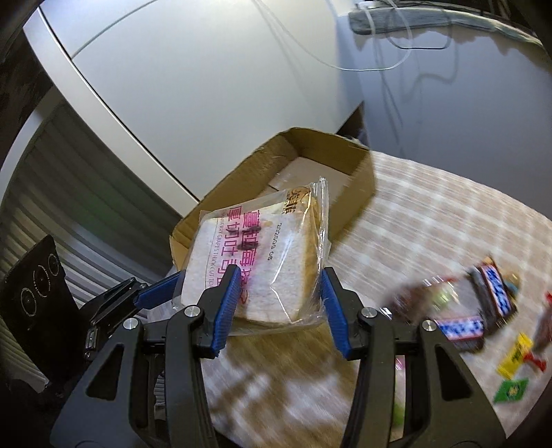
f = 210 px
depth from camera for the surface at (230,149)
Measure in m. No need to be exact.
0.38 m

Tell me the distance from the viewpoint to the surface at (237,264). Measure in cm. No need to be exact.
13 cm

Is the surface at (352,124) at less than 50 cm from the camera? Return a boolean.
False

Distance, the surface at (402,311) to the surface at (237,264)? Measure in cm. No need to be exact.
13 cm

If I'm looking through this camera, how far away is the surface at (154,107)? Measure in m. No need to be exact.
0.25 m

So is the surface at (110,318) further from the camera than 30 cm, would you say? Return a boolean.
False

